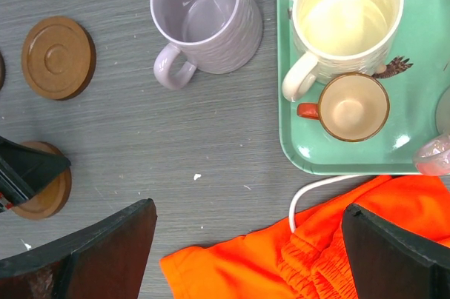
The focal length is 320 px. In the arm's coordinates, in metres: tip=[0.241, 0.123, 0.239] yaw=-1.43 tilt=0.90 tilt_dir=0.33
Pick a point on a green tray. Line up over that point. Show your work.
Green tray: pixel (319, 154)
Spot straight below the gripper: (295, 188)
Gap right in the picture ≈ 0.028 m
Gap up in the picture ≈ 0.038 m
Picture right, in the arm's axes = (cos(yaw), sin(yaw)) = (cos(-1.43), sin(-1.43)) = (0.140, -0.990)
Picture up, in the arm's axes = (-sin(yaw), cos(yaw)) = (0.990, 0.140)
Move = gap right × picture right + gap up × picture up = 0.028 × (0.140, -0.990) + 0.038 × (0.990, 0.140) = (0.042, -0.022) m
New position = tip + move = (0.241, 0.123) + (0.042, -0.022) = (0.283, 0.101) m
Distance to move = √(0.042² + (-0.022)²) = 0.047 m
Lined up to begin with (within 0.02 m)? 0.047 ≥ 0.02, so no
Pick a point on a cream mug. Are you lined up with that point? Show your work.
Cream mug: pixel (345, 19)
Spot straight below the gripper: (295, 188)
Gap right in the picture ≈ 0.057 m
Gap up in the picture ≈ 0.184 m
Picture right, in the arm's axes = (cos(yaw), sin(yaw)) = (cos(-1.43), sin(-1.43)) = (0.140, -0.990)
Picture up, in the arm's axes = (-sin(yaw), cos(yaw)) = (0.990, 0.140)
Move = gap right × picture right + gap up × picture up = 0.057 × (0.140, -0.990) + 0.184 × (0.990, 0.140) = (0.190, -0.031) m
New position = tip + move = (0.241, 0.123) + (0.190, -0.031) = (0.431, 0.092) m
Distance to move = √(0.190² + (-0.031)²) = 0.193 m
Lined up (within 0.02 m)? 0.193 ≥ 0.02, so no
